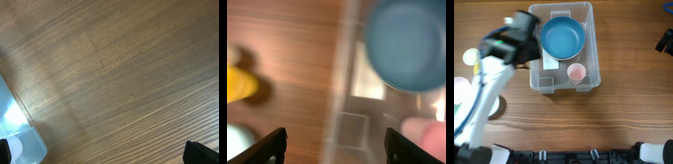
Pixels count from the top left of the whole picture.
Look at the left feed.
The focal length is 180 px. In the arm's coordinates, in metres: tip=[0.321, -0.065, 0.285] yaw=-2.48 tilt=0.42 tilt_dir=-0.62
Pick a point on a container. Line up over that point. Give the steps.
Container: at (8, 116)
Going straight down, the gripper lands at: (120, 95)
Gap right in the image: about -0.229 m
Gap up in the image: about -0.045 m
Image right, in the arm's axes = (cos(yaw), sin(yaw)) = (cos(-2.48), sin(-2.48)) = (-0.789, -0.614)
Image up, in the arm's axes = (-sin(yaw), cos(yaw)) = (0.614, -0.789)
Move = gap right * image right + gap up * image up = -0.229 * (-0.789, -0.614) + (-0.045) * (0.614, -0.789) = (0.153, 0.176) m
Goal = tip + move = (0.321, -0.065) + (0.153, 0.176) = (0.474, 0.111) m
Length of the move = sqrt(0.153^2 + 0.176^2) = 0.233 m
Lined up before moving (within 0.02 m)? 0.233 >= 0.02, so no
